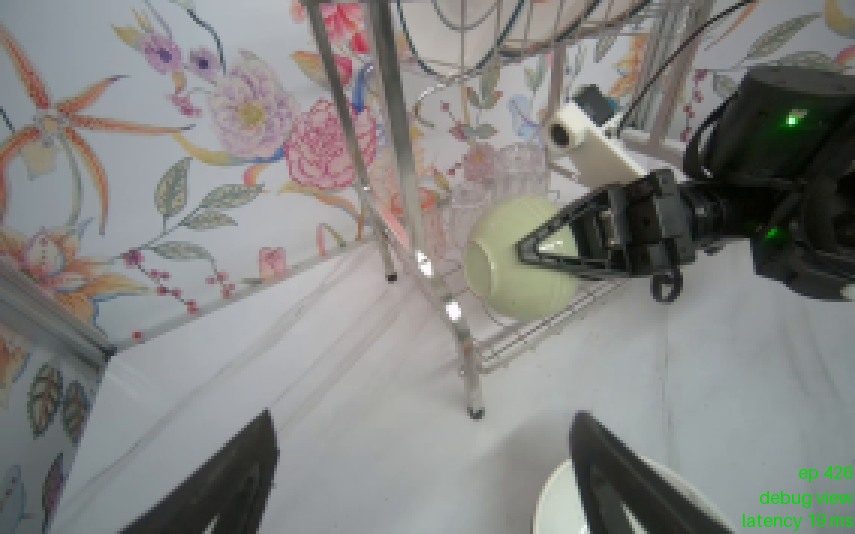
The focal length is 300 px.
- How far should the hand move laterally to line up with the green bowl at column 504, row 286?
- Right by 0.072 metres.
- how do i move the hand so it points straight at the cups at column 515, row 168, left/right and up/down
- Right by 0.126 metres and up by 0.011 metres.
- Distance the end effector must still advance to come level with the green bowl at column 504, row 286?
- Approx. 0.157 metres.
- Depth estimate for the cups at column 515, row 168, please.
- Approx. 0.393 metres.
